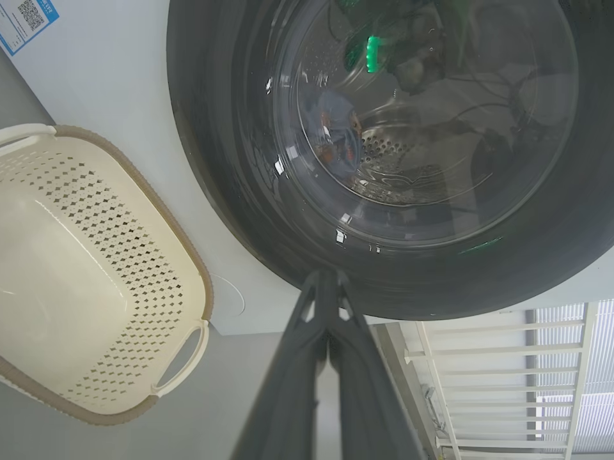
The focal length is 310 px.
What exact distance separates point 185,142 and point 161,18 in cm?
12.0

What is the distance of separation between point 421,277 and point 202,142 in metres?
0.290

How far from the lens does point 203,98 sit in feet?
1.013

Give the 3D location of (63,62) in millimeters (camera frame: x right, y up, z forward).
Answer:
(-281, 194, 364)

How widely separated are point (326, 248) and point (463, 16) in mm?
271

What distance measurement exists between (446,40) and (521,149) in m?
0.127

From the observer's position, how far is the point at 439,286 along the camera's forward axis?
357mm

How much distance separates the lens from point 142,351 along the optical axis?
1.388 ft

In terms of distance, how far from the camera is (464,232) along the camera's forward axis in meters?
0.336

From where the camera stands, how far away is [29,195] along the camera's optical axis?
387 millimetres

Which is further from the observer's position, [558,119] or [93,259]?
[93,259]

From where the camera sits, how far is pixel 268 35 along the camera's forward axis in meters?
0.278

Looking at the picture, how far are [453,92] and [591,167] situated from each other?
0.144m

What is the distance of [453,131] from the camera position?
30.9cm

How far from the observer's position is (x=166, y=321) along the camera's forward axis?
45.5 centimetres

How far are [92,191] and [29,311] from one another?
156 millimetres

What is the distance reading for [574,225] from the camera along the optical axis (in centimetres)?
28.1

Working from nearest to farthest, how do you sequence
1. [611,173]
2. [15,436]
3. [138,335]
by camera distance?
[611,173], [15,436], [138,335]

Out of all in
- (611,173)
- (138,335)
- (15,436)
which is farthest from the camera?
(138,335)

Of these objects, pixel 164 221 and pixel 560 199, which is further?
pixel 164 221

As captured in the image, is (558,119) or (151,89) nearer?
(558,119)

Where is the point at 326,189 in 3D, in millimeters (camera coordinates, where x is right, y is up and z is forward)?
(25, 49, 382)

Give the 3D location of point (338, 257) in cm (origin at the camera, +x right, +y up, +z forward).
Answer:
(4.0, -3.5, 38.0)
